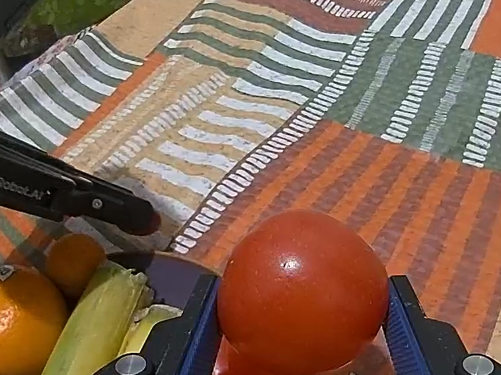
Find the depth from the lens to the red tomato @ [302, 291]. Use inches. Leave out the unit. 3.9
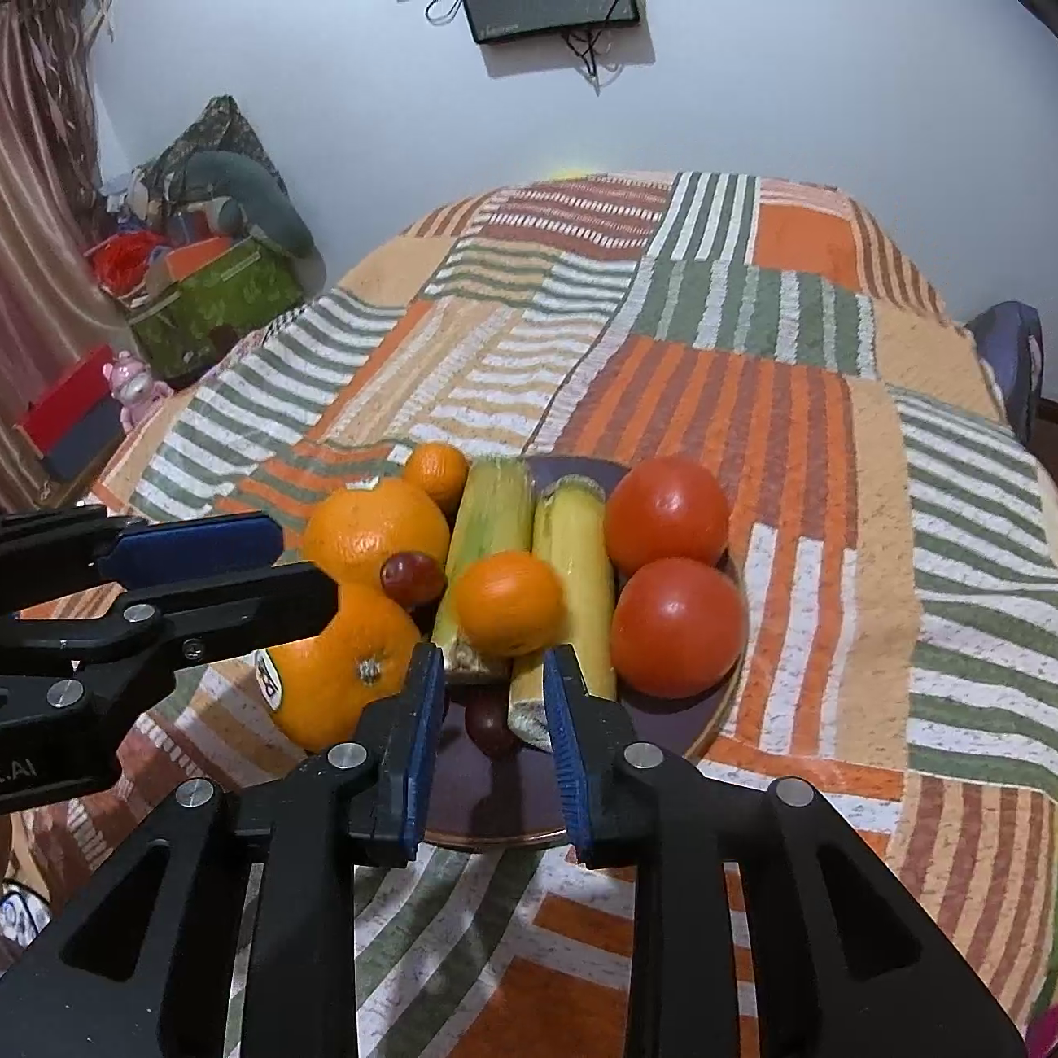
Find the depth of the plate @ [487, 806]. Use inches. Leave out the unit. 5.9
